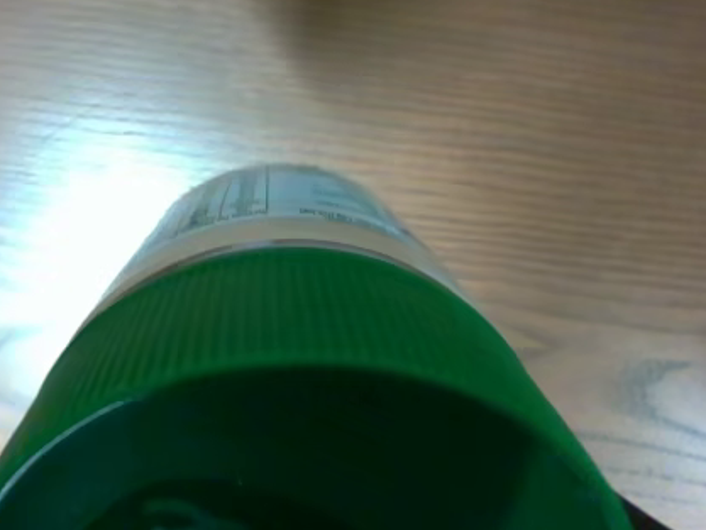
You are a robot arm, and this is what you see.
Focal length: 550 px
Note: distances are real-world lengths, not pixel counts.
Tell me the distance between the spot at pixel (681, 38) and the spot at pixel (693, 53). 0.9 centimetres
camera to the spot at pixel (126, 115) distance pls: 20.4 centimetres
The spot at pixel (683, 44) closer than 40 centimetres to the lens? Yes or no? yes
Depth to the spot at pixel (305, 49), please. 20.6 centimetres
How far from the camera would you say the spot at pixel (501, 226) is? 25.2 centimetres
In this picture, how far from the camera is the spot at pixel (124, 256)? 22.9 centimetres
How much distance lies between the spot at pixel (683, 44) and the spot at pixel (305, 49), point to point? 14.7 centimetres
